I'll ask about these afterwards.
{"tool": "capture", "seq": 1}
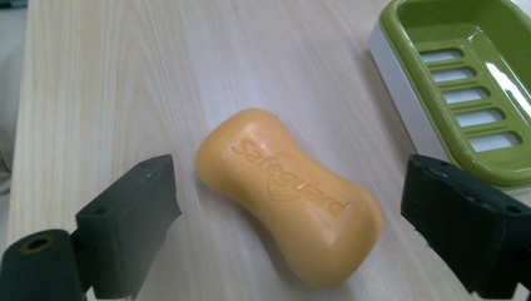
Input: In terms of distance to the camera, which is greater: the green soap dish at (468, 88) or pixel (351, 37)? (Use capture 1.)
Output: Between the green soap dish at (468, 88) and pixel (351, 37), the one lying at greater depth is pixel (351, 37).
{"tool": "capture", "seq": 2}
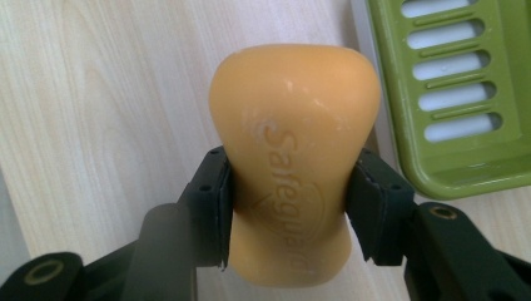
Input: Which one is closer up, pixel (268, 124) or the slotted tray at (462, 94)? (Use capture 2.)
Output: Of the two, pixel (268, 124) and the slotted tray at (462, 94), the one nearest the camera is pixel (268, 124).
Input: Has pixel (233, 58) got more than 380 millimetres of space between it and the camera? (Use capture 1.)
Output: no
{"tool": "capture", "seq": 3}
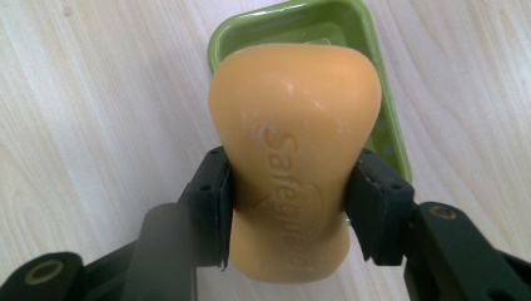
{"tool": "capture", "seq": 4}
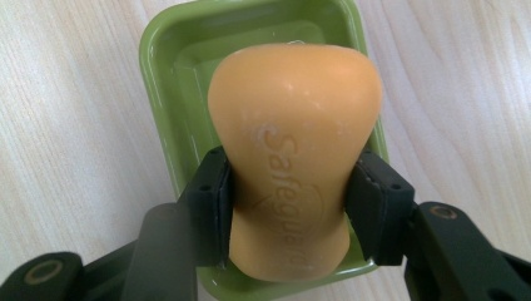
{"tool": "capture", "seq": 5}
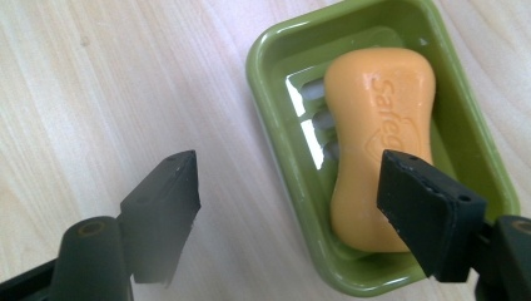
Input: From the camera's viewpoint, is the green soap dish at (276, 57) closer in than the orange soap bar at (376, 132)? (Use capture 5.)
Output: no
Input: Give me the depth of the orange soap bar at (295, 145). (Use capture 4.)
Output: From where the picture was taken, the orange soap bar at (295, 145) is about 71 millimetres away.
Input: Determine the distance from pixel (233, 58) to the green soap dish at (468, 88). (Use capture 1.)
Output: Pixel (233, 58) and the green soap dish at (468, 88) are 158 millimetres apart.
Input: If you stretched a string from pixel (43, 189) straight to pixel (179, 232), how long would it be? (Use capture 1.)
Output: From pixel (43, 189) to pixel (179, 232) it is 78 millimetres.
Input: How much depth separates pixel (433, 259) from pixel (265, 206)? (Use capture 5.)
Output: The distance from the camera to pixel (265, 206) exceeds that to pixel (433, 259) by 86 millimetres.
